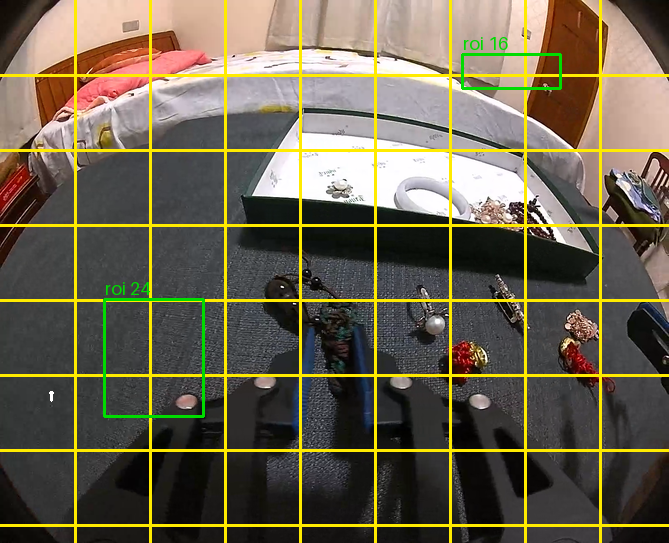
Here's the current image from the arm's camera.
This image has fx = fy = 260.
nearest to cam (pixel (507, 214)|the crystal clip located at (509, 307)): crystal clip located at (509, 307)
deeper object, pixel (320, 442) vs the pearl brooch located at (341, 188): pearl brooch located at (341, 188)
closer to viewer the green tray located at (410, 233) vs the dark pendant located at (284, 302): dark pendant
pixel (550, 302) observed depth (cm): 15.5
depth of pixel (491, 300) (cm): 15.3
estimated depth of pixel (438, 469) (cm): 4.3
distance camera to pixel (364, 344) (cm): 10.4
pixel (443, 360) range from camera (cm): 12.5
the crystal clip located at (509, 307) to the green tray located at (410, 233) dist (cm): 8.6
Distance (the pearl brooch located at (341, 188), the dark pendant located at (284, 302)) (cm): 11.9
